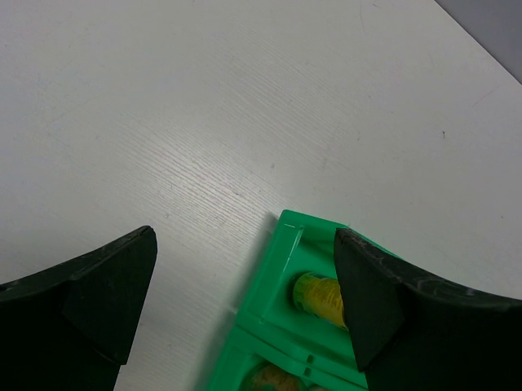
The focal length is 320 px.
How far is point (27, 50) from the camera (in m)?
0.289
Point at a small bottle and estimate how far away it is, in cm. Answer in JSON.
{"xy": [316, 292], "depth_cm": 29.5}
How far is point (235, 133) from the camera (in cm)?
34.3
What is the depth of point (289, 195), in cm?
35.5
